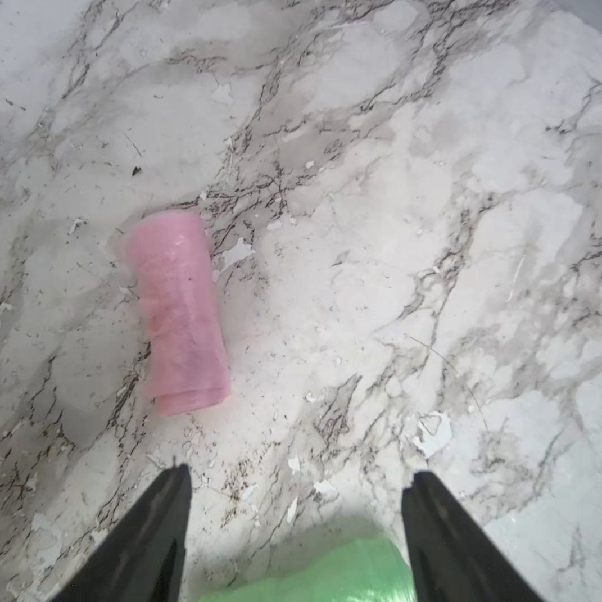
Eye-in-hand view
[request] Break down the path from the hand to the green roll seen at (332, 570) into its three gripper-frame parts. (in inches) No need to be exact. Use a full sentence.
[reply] The green roll seen at (332, 570) is 1 inch to the right, 5 inches down and 2 inches forward.
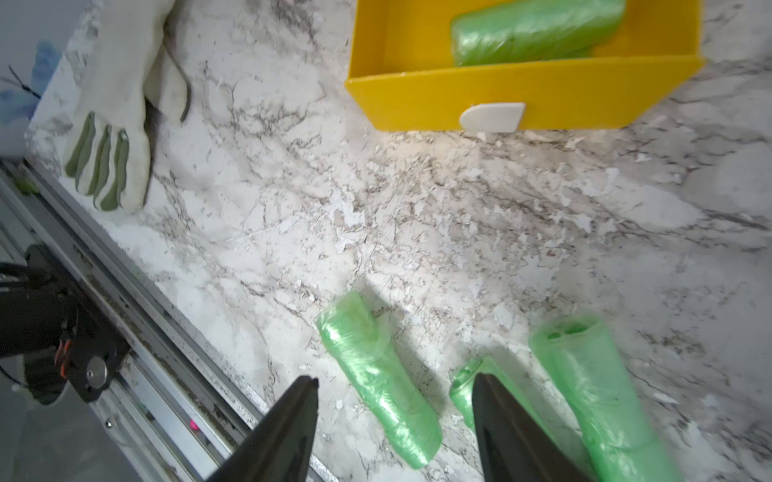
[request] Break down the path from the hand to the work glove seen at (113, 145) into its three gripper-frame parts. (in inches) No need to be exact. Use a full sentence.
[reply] The work glove seen at (113, 145) is 12 inches to the left, 2 inches up and 10 inches forward.
